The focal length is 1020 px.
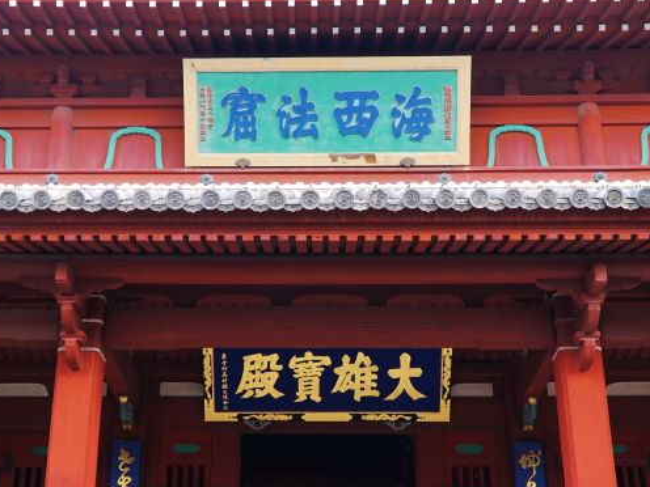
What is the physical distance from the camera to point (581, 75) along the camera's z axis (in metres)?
12.5

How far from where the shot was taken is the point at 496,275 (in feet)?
30.8

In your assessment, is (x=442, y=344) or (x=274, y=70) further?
(x=274, y=70)

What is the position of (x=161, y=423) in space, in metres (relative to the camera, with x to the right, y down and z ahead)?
(-1.92, 2.12, 11.89)

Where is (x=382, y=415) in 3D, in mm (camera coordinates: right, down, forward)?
(627, 1898, 11138)

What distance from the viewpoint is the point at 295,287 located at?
999cm

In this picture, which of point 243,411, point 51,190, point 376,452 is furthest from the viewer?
point 376,452

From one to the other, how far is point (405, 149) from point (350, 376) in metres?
2.95

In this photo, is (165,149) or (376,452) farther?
(376,452)

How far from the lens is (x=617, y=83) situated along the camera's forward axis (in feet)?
41.7

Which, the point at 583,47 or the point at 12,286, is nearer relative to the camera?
the point at 12,286

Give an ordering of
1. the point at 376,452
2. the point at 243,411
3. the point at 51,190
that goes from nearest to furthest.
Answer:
the point at 51,190 → the point at 243,411 → the point at 376,452

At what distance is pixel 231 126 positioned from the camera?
12.2 meters

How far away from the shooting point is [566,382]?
941 cm

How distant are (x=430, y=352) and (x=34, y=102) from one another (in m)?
5.73

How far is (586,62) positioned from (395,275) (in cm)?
468

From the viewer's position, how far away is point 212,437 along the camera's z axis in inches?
466

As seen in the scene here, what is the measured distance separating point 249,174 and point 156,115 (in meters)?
1.46

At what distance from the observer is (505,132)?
12398 millimetres

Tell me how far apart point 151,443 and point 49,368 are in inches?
60.0

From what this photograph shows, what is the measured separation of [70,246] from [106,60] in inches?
166

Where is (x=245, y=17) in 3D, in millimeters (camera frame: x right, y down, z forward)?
(-920, -2612, 11926)

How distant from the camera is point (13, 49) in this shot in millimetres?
12403
